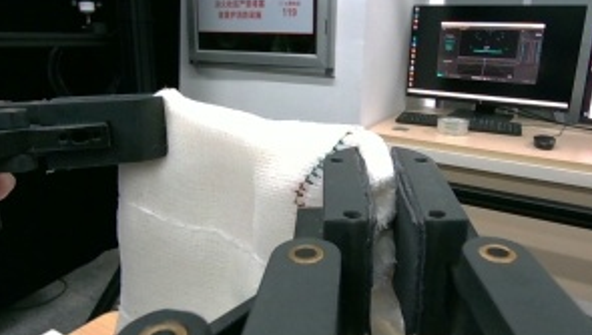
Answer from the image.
Tell me how far into the scene the surface at [5, 31] sits, measured from the camera.
Options: 1318 millimeters | 899 millimeters
1318 millimeters
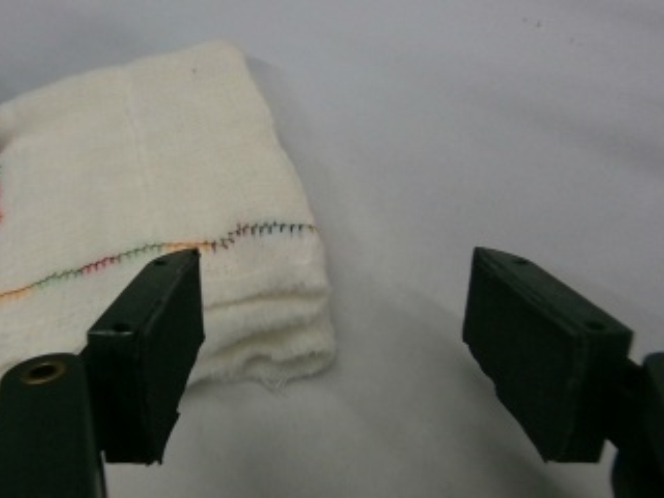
Tell me how far into the scene the surface at [480, 297] sits, measured from the camera.
Options: 211 millimeters | 91 millimeters | 138 millimeters
91 millimeters
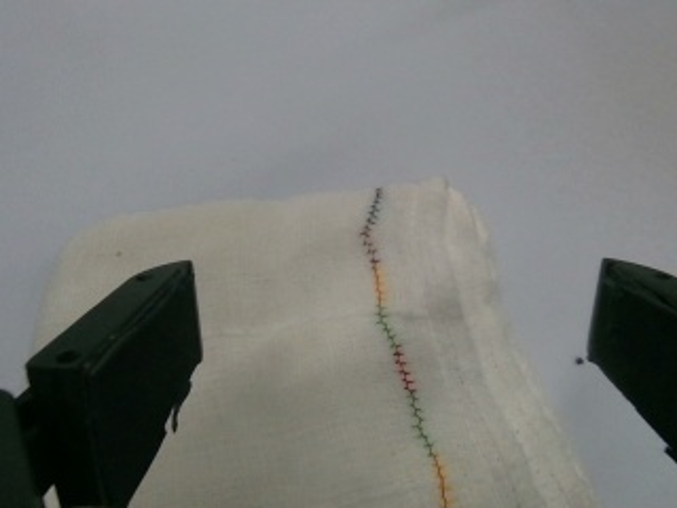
Tell me how far into the scene the surface at [561, 79] sits, measured from the camera.
Options: 231 millimeters | 443 millimeters
231 millimeters
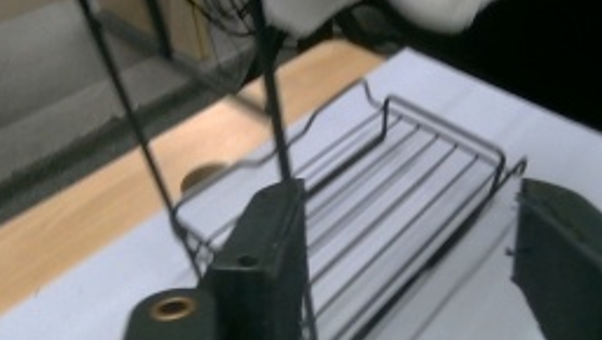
Tell me how far into the scene the surface at [596, 336] sits, measured from the camera.
Options: 32 millimeters | 67 millimeters
67 millimeters
